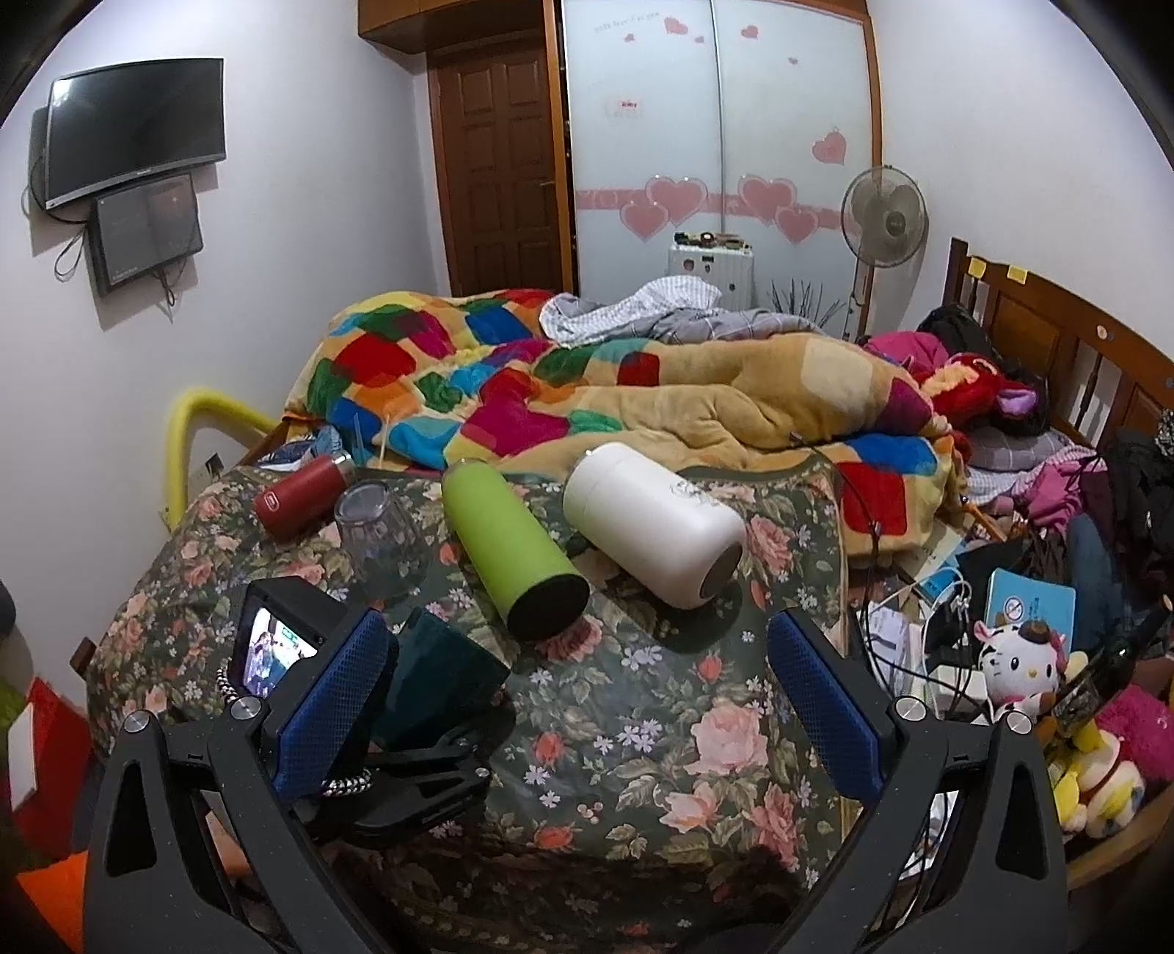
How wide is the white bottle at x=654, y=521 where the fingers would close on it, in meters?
Approximately 0.080 meters
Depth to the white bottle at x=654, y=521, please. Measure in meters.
Approximately 0.310 meters
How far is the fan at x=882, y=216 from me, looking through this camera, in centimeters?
Approximately 116.5 centimeters
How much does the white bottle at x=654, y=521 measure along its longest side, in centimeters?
Approximately 14.5 centimeters
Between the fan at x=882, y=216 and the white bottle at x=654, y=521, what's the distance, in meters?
Approximately 1.721 meters
